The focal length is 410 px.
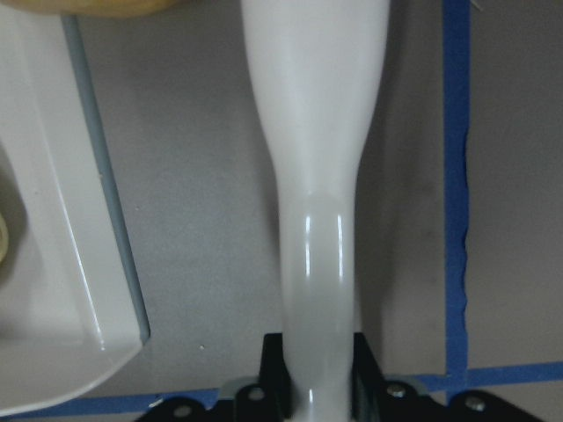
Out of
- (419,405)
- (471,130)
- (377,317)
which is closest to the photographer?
(419,405)

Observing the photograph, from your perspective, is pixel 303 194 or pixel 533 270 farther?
pixel 533 270

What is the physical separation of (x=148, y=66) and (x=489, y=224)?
0.150m

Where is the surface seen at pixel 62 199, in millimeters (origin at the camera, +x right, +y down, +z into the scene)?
(-93, -6, 172)

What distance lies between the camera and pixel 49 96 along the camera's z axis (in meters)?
0.160

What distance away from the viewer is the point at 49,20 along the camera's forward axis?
0.503 feet

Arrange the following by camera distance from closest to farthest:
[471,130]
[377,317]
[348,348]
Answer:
[348,348], [471,130], [377,317]

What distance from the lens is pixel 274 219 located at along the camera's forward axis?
0.171m

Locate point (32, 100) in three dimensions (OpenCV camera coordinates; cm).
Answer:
(-9.8, -4.4, 16.0)

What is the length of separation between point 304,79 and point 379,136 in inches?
2.20

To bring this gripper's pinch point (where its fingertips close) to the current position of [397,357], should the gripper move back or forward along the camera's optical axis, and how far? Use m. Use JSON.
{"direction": "forward", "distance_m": 0.026}

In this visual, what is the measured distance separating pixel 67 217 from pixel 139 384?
8.7cm

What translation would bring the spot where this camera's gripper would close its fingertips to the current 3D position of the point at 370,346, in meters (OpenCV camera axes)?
(0.028, 0.003, 0.025)

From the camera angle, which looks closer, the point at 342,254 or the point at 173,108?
the point at 342,254

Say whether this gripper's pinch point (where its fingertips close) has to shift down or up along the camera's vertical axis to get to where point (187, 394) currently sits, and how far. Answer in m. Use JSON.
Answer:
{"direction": "down", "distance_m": 0.030}

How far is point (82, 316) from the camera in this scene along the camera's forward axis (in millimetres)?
186

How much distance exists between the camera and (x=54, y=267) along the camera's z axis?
0.589 feet

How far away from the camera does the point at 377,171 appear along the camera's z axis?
0.164 m

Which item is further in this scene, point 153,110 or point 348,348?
point 153,110

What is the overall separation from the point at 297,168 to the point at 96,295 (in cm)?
11.9

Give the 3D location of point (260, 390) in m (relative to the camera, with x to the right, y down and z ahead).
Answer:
(-0.006, 0.050, 0.114)

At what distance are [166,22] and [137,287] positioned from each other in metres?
0.111

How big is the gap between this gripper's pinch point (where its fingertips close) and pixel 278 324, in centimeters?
2.9

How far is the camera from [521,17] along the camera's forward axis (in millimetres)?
147

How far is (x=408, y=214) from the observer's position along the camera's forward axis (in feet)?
0.552

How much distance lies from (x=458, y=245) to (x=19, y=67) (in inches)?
7.47

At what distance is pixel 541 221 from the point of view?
0.549 ft
